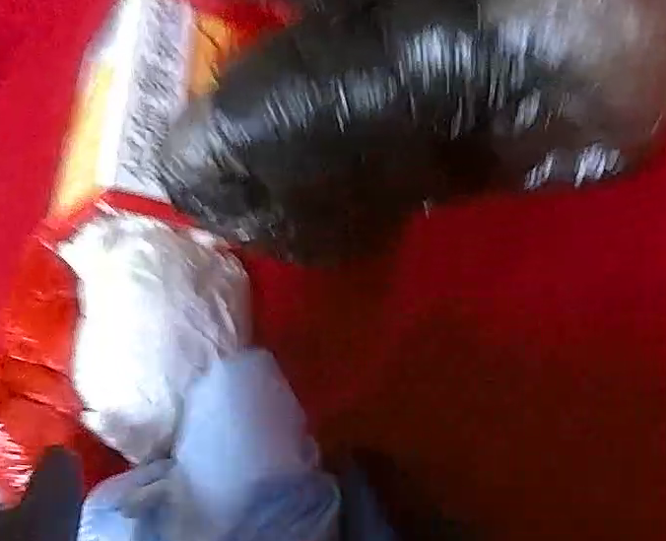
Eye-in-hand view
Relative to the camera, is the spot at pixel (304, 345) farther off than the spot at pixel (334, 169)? yes
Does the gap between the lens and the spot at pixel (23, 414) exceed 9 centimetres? yes
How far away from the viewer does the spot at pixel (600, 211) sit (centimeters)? 11.5
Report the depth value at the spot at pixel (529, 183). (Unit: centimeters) 11.1
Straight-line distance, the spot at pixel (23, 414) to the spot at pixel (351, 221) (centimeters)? 10.4
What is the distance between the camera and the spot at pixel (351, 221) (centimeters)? 12.6
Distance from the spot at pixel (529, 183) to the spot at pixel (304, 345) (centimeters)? 6.7
